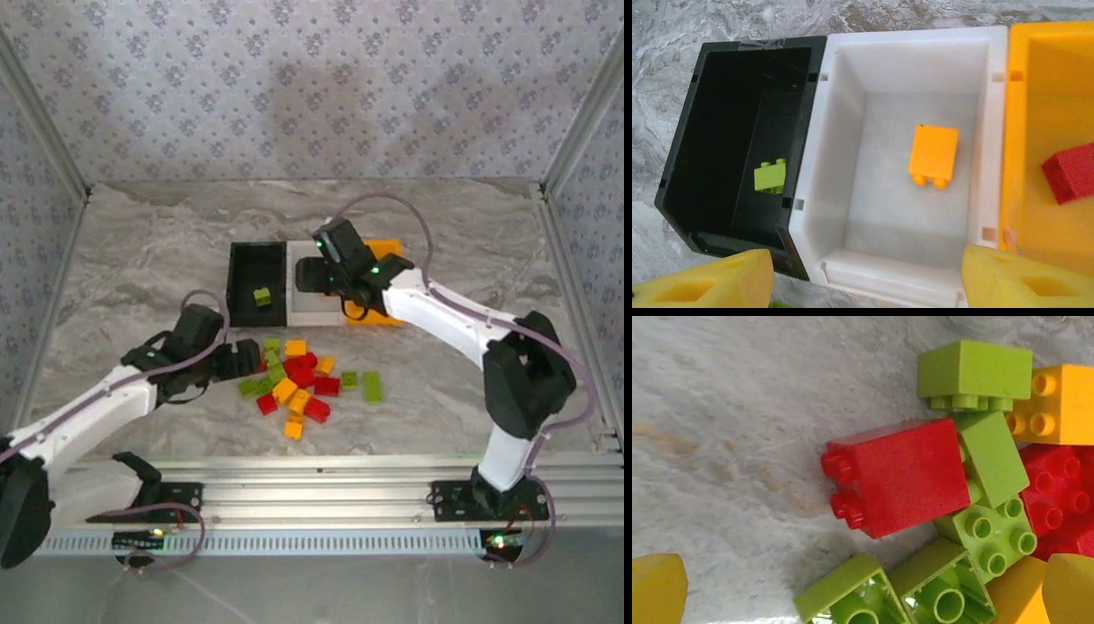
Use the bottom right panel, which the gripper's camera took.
the lime brick at (992, 456) aperture needed ... 2.1 cm.
camera range to the lime brick at (992, 456) ... 14.5 cm.
sensor-to-red brick at (897, 476) distance ... 13.2 cm.
